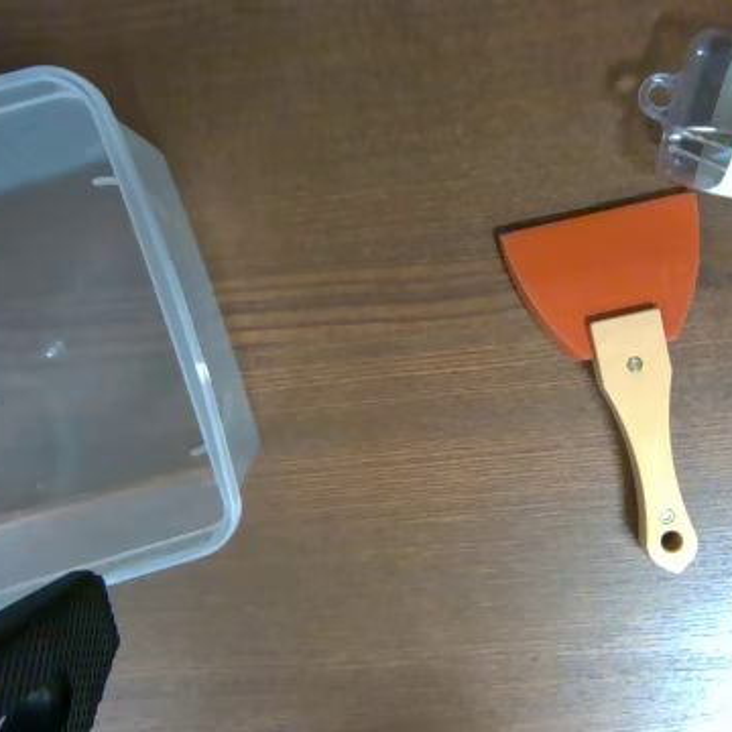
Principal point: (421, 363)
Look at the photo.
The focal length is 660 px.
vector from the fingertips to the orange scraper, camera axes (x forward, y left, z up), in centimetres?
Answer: (23.3, -9.1, 8.5)
